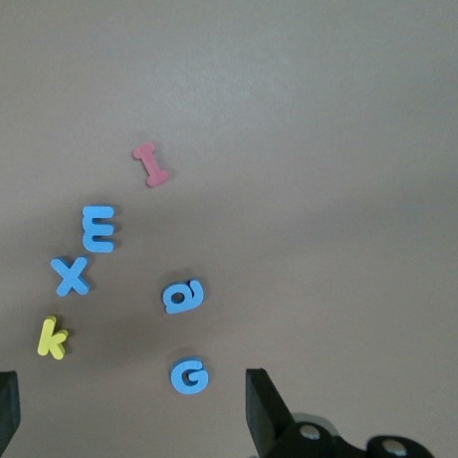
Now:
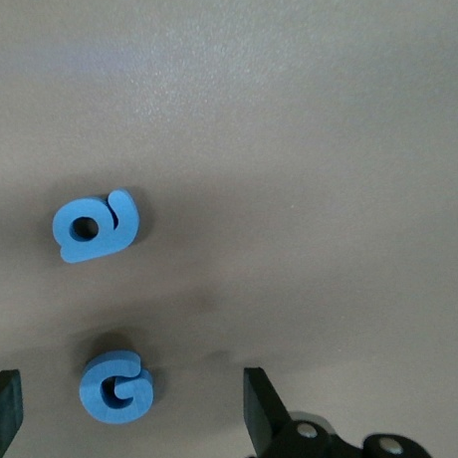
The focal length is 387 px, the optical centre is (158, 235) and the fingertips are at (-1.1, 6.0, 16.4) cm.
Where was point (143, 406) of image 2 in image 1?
[203, 384]
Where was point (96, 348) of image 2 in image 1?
[179, 355]
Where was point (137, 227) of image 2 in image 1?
[203, 296]
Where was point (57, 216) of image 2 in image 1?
[165, 292]
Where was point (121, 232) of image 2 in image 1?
[196, 299]
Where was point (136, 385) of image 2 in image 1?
[200, 373]
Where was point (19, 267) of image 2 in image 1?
[144, 316]
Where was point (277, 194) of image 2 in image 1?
[269, 279]
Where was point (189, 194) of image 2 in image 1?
[227, 279]
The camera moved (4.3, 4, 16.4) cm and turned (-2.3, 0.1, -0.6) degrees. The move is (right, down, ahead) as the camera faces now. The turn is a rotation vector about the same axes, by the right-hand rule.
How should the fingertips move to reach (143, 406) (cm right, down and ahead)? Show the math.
Same point in image 1: (203, 384)
Lens distortion: small
Without the rotation = (203, 384) rotated by (2.3, -0.1, 0.6) degrees = (200, 367)
Disparity in x = 200 - 143 = 57 px
Pixels from centre = 200 - 158 = 42 px
Depth = (focal length × move right - pixels from centre × move ahead) / disparity = (387 × 4.3 - 42 × 16.4) / 57 = (1664.1 - 688.8) / 57 = 975.3 / 57 = 17.1 cm
Right of the camera = (x - centre x) × depth / focal length = (143 - 158) × 17.1 / 387 = -0.7 cm
Down from the camera = (y - centre y) × depth / focal length = (406 - 235) × 17.1 / 387 = 7.6 cm
From the fingertips = (right, down, depth) - fingertips = (-0.7, 7.6, 17.1) - (-1.1, 6.0, 16.4) = (0.4, 1.6, 0.7) cm
Between the fingers? maybe
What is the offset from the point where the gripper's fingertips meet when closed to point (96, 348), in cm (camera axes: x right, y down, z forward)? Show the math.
Same point in image 1: (179, 355)
Lens distortion: small
Without the rotation = (179, 355) rotated by (2.3, -0.1, 0.6) degrees = (177, 338)
Disparity in x = 177 - 96 = 81 px
Pixels from centre = 177 - 158 = 19 px
Depth = (focal length × move right - pixels from centre × move ahead) / disparity = (387 × 4.3 - 19 × 16.4) / 81 = (1664.1 - 311.6) / 81 = 1352.5 / 81 = 16.7 cm
Right of the camera = (x - centre x) × depth / focal length = (96 - 158) × 16.7 / 387 = -2.7 cm
Down from the camera = (y - centre y) × depth / focal length = (348 - 235) × 16.7 / 387 = 4.9 cm
From the fingertips = (right, down, depth) - fingertips = (-2.7, 4.9, 16.7) - (-1.1, 6.0, 16.4) = (-1.6, -1.1, 0.3) cm
Between the fingers? maybe
